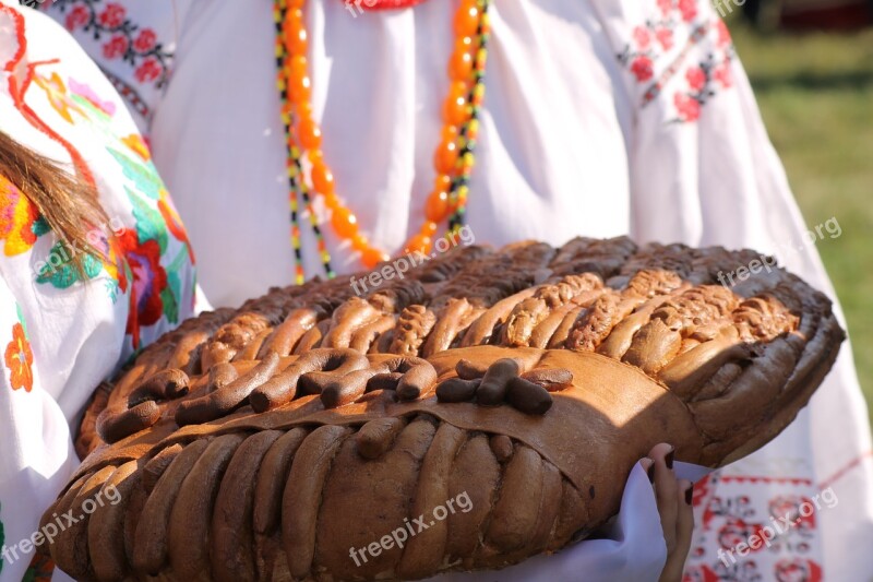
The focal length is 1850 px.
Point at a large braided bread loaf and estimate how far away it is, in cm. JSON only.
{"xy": [437, 413], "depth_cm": 108.4}
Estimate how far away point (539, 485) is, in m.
1.06
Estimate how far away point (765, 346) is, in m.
1.21
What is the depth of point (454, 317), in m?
1.20
